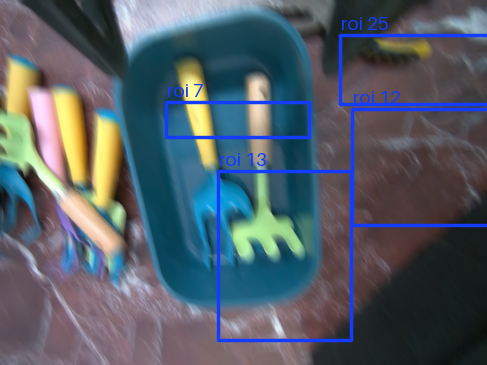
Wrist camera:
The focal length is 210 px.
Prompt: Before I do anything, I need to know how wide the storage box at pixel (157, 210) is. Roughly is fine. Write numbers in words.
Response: Sixteen centimetres.

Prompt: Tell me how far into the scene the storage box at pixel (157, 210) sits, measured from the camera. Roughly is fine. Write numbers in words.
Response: Twenty-two centimetres.

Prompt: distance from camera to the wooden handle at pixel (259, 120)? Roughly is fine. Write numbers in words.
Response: Twenty-one centimetres.

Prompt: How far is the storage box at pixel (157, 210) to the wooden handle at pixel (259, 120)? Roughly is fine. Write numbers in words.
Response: Fourteen centimetres.

